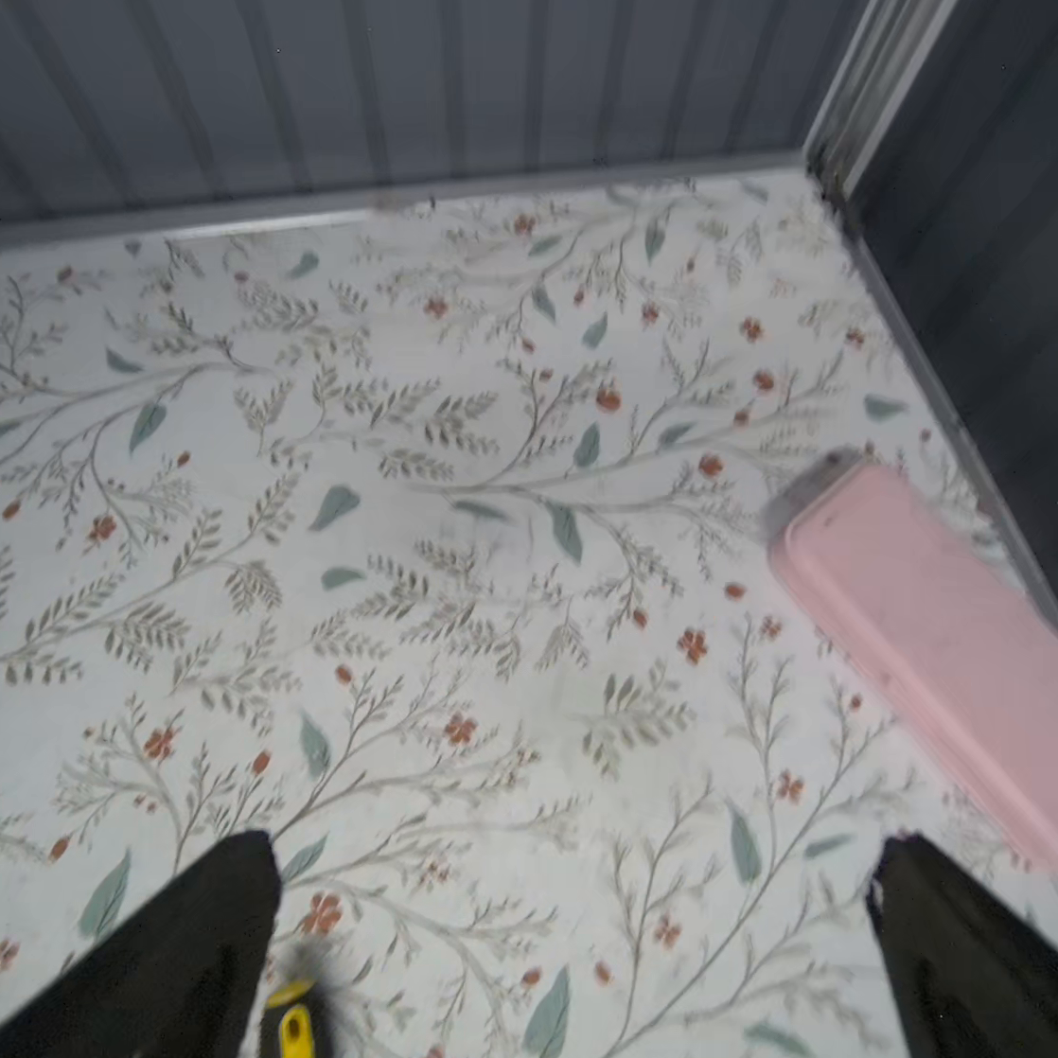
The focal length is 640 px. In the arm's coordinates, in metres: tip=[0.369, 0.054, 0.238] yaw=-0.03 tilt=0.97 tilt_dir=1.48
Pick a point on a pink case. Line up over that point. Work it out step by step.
Pink case: at (1033, 732)
Where the gripper would land: (536, 878)
Gap right in the image ~ 0.245 m
Gap up in the image ~ 0.061 m
Image right, in the arm's axes = (cos(yaw), sin(yaw)) = (cos(-0.03), sin(-0.03)) = (1.000, -0.030)
Image up, in the arm's axes = (-sin(yaw), cos(yaw)) = (0.030, 1.000)
Move = gap right * image right + gap up * image up = 0.245 * (1.000, -0.030) + 0.061 * (0.030, 1.000) = (0.247, 0.054) m
Goal = tip + move = (0.369, 0.054) + (0.247, 0.054) = (0.616, 0.108) m
Distance to move = sqrt(0.247**2 + 0.054**2) = 0.253 m
Already lined up (within 0.02 m)? 0.253 >= 0.02, so no
